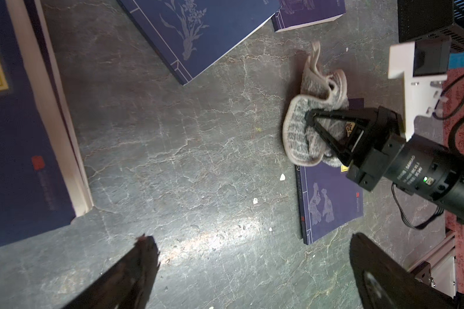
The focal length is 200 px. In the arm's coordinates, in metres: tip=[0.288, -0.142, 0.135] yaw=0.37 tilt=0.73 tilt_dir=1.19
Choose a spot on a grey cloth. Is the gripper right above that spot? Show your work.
Grey cloth: pixel (301, 138)
Spot straight below the gripper: (190, 190)
Error right in the image ~ 0.142 m
Error up in the image ~ 0.051 m
Image right, in the arm's axes = (cos(yaw), sin(yaw)) = (cos(0.37), sin(0.37)) = (0.932, 0.362)
Image up, in the arm's axes = (-sin(yaw), cos(yaw)) = (-0.362, 0.932)
Move = error right * image right + error up * image up = 0.142 * (0.932, 0.362) + 0.051 * (-0.362, 0.932) = (0.114, 0.099) m
Goal = tip + move = (0.288, -0.142) + (0.114, 0.099) = (0.402, -0.043) m
Length of the move = sqrt(0.114**2 + 0.099**2) = 0.151 m
Lined up (within 0.02 m)? 0.151 >= 0.02, so no
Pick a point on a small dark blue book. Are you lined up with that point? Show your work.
Small dark blue book: pixel (331, 201)
Spot straight below the gripper: (190, 190)
Error right in the image ~ 0.209 m
Error up in the image ~ -0.039 m
Image right, in the arm's axes = (cos(yaw), sin(yaw)) = (cos(0.37), sin(0.37)) = (0.932, 0.362)
Image up, in the arm's axes = (-sin(yaw), cos(yaw)) = (-0.362, 0.932)
Move = error right * image right + error up * image up = 0.209 * (0.932, 0.362) + (-0.039) * (-0.362, 0.932) = (0.209, 0.039) m
Goal = tip + move = (0.288, -0.142) + (0.209, 0.039) = (0.497, -0.103) m
Length of the move = sqrt(0.209**2 + 0.039**2) = 0.213 m
Lined up (within 0.02 m)? 0.213 >= 0.02, so no
